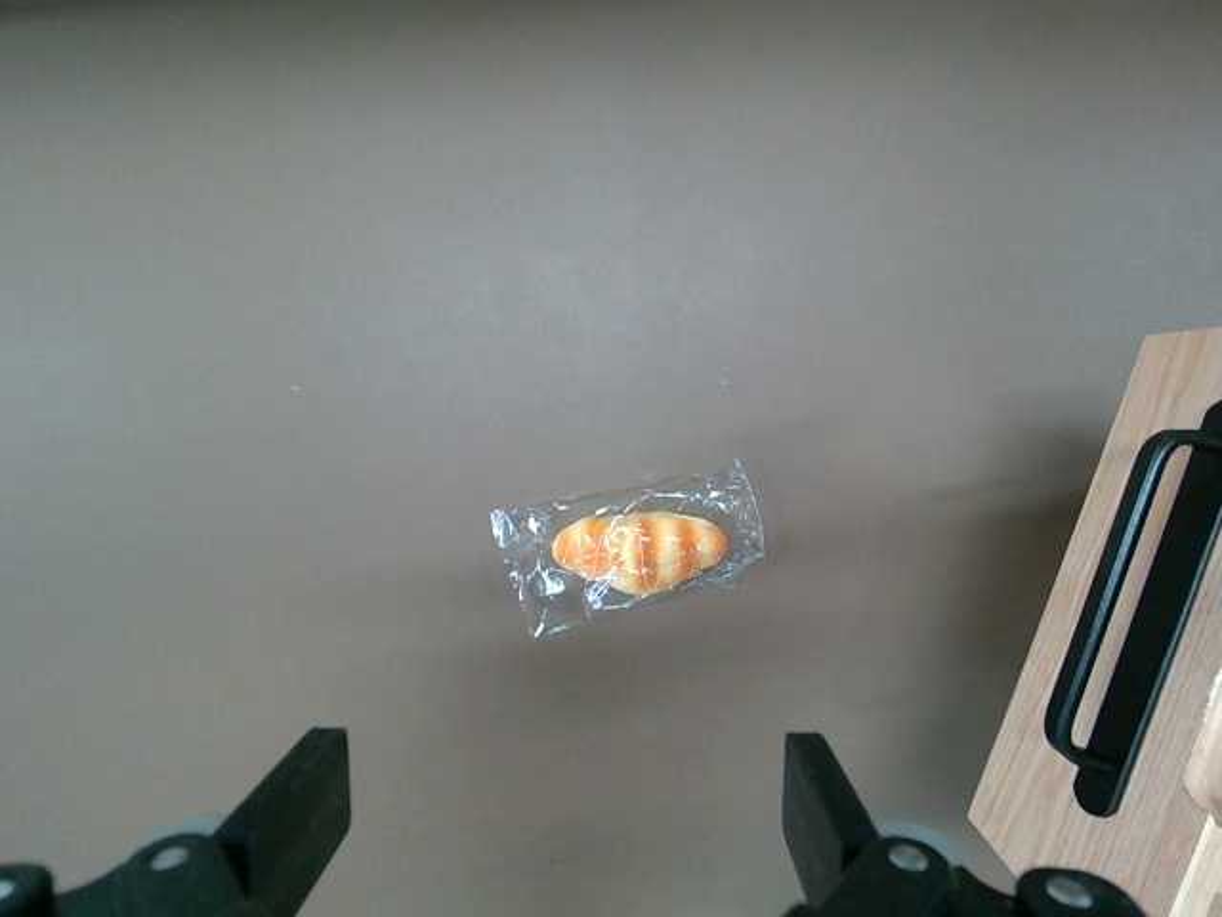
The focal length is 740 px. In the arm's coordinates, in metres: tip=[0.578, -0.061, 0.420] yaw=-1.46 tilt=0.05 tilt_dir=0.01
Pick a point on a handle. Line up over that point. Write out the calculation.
Handle: at (1137, 593)
Going straight down, the gripper lands at: (595, 472)
Error right in the image ≈ 0.259 m
Error up in the image ≈ -0.031 m
Image right, in the arm's axes = (cos(yaw), sin(yaw)) = (cos(-1.46), sin(-1.46)) = (0.111, -0.994)
Image up, in the arm's axes = (-sin(yaw), cos(yaw)) = (0.994, 0.111)
Move = error right * image right + error up * image up = 0.259 * (0.111, -0.994) + (-0.031) * (0.994, 0.111) = (-0.002, -0.261) m
Target = tip + move = (0.578, -0.061) + (-0.002, -0.261) = (0.576, -0.322) m
Distance to move = sqrt((-0.002)^2 + (-0.261)^2) = 0.261 m
Already lined up (within 0.02 m)? 0.261 >= 0.02, so no
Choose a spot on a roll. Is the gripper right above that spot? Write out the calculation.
Roll: at (636, 549)
Going straight down, the gripper lands at: (595, 472)
Error right in the image ≈ 0.030 m
Error up in the image ≈ -0.053 m
Image right, in the arm's axes = (cos(yaw), sin(yaw)) = (cos(-1.46), sin(-1.46)) = (0.111, -0.994)
Image up, in the arm's axes = (-sin(yaw), cos(yaw)) = (0.994, 0.111)
Move = error right * image right + error up * image up = 0.030 * (0.111, -0.994) + (-0.053) * (0.994, 0.111) = (-0.049, -0.036) m
Target = tip + move = (0.578, -0.061) + (-0.049, -0.036) = (0.529, -0.097) m
Distance to move = sqrt((-0.049)^2 + (-0.036)^2) = 0.061 m
Lined up (within 0.02 m)? 0.061 >= 0.02, so no
